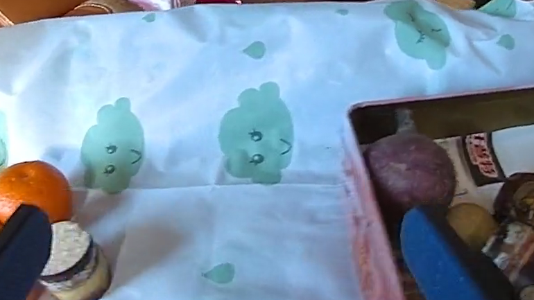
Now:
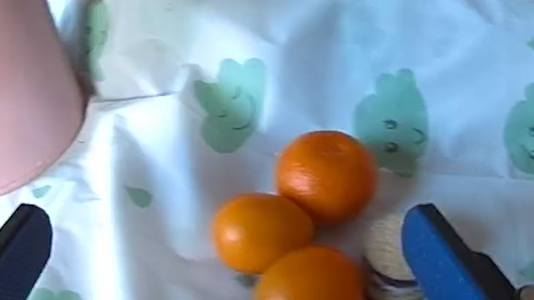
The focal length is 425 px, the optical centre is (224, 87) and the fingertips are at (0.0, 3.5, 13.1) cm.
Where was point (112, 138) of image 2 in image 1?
out of view
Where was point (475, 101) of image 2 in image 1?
[187, 116]
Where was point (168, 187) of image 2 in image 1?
out of view
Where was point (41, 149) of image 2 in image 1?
out of view
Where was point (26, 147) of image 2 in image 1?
out of view
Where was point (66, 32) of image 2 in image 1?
out of view
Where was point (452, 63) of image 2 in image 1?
[165, 85]
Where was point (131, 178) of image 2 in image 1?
out of view
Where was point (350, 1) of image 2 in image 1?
[78, 46]
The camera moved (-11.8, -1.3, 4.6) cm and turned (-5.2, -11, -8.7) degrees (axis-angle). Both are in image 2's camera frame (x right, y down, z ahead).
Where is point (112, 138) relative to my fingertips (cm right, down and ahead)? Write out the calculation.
In image 1: out of view, so can't triangulate
Estimated depth ~ 21.2 cm
Right of the camera ~ -5.8 cm
Down from the camera ~ 2.6 cm
From the fingertips = (right, down, depth) - fingertips = (-5.8, 2.6, 21.2) - (0.0, 3.5, 13.1) = (-5.8, -0.9, 8.1) cm
Would the fingertips close on that exact spot? no
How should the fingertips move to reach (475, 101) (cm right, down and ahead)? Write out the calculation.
In image 1: (187, 116)
Lens distortion: too large to triangulate
Estimated depth ~ 21.4 cm
Right of the camera ~ 14.4 cm
Down from the camera ~ 0.8 cm
From the fingertips = (right, down, depth) - fingertips = (14.4, 0.8, 21.4) - (0.0, 3.5, 13.1) = (14.4, -2.7, 8.3) cm
Would the fingertips close on that exact spot? no
